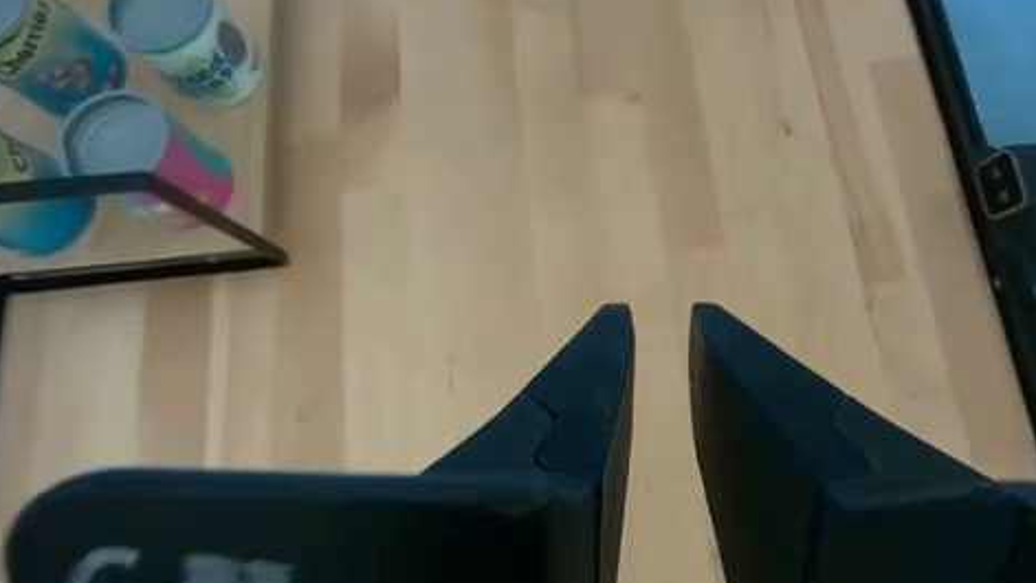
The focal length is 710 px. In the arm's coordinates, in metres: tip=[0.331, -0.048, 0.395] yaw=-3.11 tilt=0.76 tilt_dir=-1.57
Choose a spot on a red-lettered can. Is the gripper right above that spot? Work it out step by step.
Red-lettered can: at (126, 137)
Spot straight below the gripper: (587, 475)
Gap right in the picture ≈ -0.275 m
Gap up in the picture ≈ 0.176 m
Picture right, in the arm's axes = (cos(yaw), sin(yaw)) = (cos(-3.11), sin(-3.11)) = (-1.000, -0.032)
Picture up, in the arm's axes = (-sin(yaw), cos(yaw)) = (0.032, -1.000)
Move = gap right * picture right + gap up * picture up = -0.275 * (-1.000, -0.032) + 0.176 * (0.032, -1.000) = (0.281, -0.167) m
New position = tip + move = (0.331, -0.048) + (0.281, -0.167) = (0.612, -0.215) m
Length of the move = sqrt(0.281^2 + (-0.167)^2) = 0.327 m
Lined up (within 0.02 m)? 0.327 >= 0.02, so no
